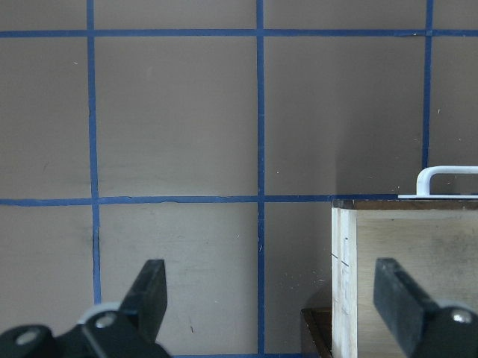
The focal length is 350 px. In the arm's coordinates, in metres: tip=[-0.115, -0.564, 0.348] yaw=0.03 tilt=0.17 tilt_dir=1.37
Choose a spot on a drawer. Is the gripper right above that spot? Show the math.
Drawer: pixel (429, 243)
Going straight down, the gripper lands at: (249, 195)
Offset right in the image ~ 0.201 m
Offset up in the image ~ -0.048 m
Image right, in the arm's axes = (cos(yaw), sin(yaw)) = (cos(0.03), sin(0.03)) = (1.000, 0.030)
Image up, in the arm's axes = (-sin(yaw), cos(yaw)) = (-0.030, 1.000)
Move = offset right * image right + offset up * image up = 0.201 * (1.000, 0.030) + (-0.048) * (-0.030, 1.000) = (0.202, -0.042) m
Goal = tip + move = (-0.115, -0.564) + (0.202, -0.042) = (0.087, -0.606) m
Length of the move = sqrt(0.202**2 + (-0.042)**2) = 0.206 m
Lined up (within 0.02 m)? 0.206 >= 0.02, so no
